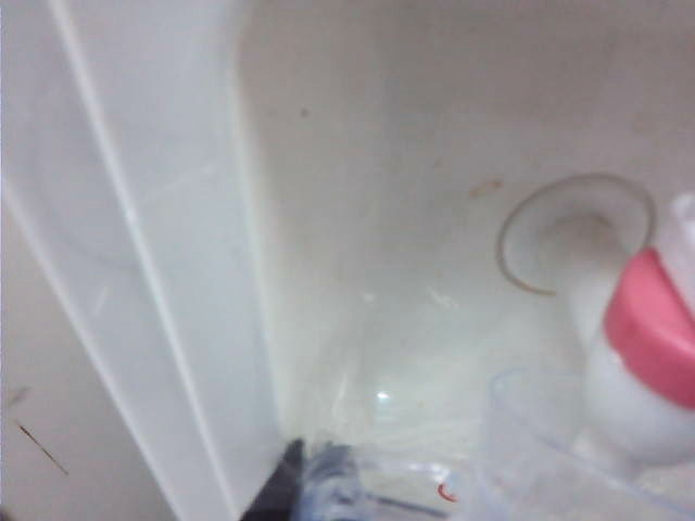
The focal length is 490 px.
the depth at point (53,431)? Approx. 20.1 centimetres
Looking at this photo, what's the depth of point (59,490)? Approx. 21.3 centimetres
